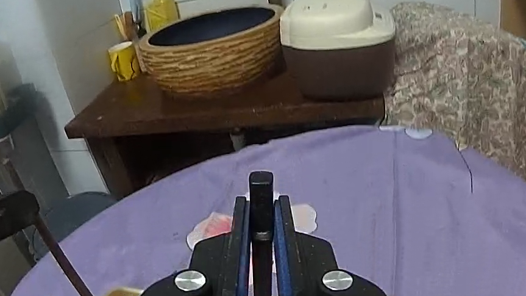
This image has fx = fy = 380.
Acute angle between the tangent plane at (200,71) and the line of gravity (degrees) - 9 deg
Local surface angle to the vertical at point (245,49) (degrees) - 9 deg
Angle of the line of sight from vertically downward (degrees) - 56 deg
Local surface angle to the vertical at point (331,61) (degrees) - 12 deg
